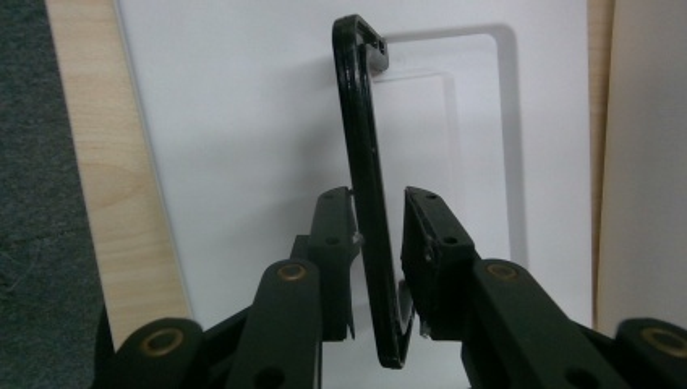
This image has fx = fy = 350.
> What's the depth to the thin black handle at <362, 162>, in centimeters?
8.0cm
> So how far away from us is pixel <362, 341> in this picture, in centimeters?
16.7cm
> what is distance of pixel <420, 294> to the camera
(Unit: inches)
3.4in
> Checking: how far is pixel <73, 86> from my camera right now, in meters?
0.133m
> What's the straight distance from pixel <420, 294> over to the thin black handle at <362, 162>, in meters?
0.036m
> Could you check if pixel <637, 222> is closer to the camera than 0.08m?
no
